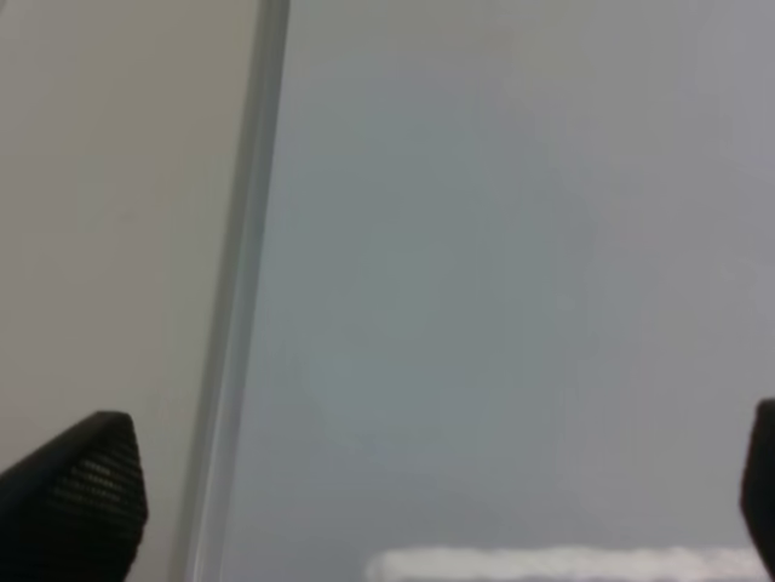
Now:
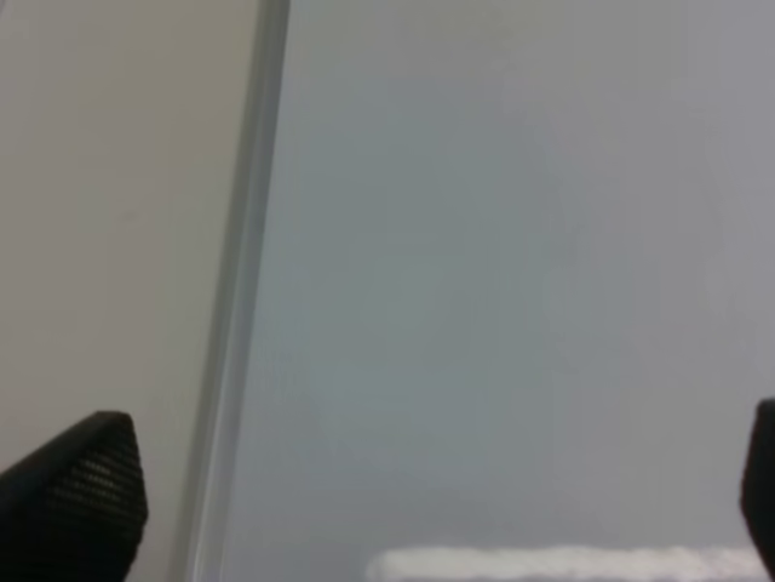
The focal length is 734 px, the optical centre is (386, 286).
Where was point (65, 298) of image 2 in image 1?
[66, 299]
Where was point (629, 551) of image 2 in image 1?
[628, 551]
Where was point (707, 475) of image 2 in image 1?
[708, 476]
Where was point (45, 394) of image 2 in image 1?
[45, 395]
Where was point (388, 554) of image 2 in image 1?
[386, 555]
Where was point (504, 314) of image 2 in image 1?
[504, 314]
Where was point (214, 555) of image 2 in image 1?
[214, 556]
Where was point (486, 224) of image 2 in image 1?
[485, 224]
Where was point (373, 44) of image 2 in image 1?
[373, 43]
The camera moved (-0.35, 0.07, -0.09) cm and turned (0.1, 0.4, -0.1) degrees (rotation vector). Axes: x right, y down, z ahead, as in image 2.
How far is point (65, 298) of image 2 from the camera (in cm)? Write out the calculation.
In image 1: (66, 299)
Lens distortion: small
With the camera's turn undone = (66, 299) rotated by (-0.1, -0.4, 0.1) degrees = (60, 300)
Parallax in x = 60 - 65 = -5 px, too small to triangulate
Depth by eye: about 44.3 cm
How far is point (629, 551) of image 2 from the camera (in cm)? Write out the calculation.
In image 1: (628, 551)
Lens distortion: small
With the camera's turn undone = (628, 551) rotated by (-0.1, -0.4, 0.1) degrees = (622, 552)
Parallax in x = 622 - 629 = -7 px, too small to triangulate
Depth by eye: about 36.4 cm
